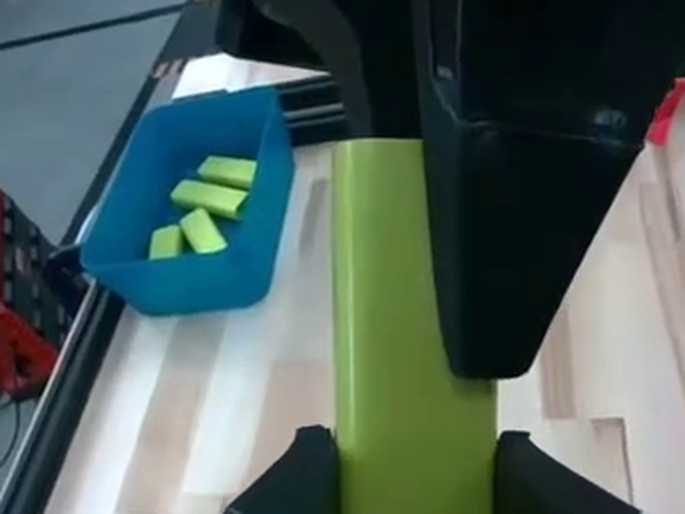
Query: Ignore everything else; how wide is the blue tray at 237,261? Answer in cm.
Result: 14.1
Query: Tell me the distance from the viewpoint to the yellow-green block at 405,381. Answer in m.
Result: 0.095
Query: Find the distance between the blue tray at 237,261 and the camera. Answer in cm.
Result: 43.8
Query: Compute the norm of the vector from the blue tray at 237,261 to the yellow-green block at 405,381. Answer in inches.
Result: 14.1
